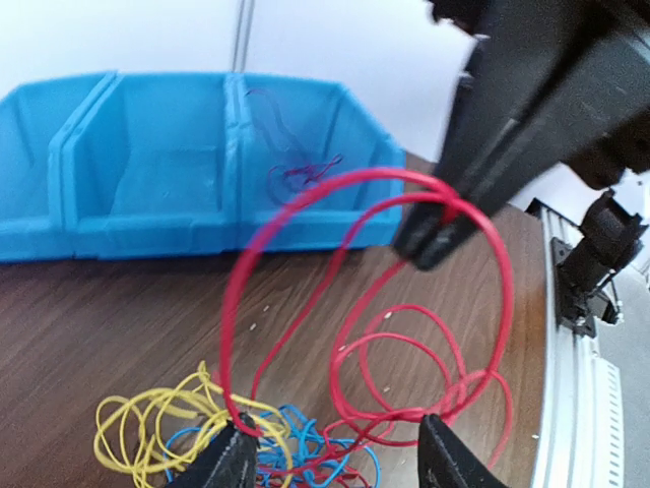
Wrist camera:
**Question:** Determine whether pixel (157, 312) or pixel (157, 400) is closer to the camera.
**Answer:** pixel (157, 400)

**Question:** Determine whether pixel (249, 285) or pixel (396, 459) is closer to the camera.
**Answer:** pixel (396, 459)

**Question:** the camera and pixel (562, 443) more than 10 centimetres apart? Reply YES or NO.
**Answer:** YES

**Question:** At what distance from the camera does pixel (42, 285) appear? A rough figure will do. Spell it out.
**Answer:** twenty-four centimetres

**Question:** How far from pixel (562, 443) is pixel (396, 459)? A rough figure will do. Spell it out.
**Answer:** seventeen centimetres

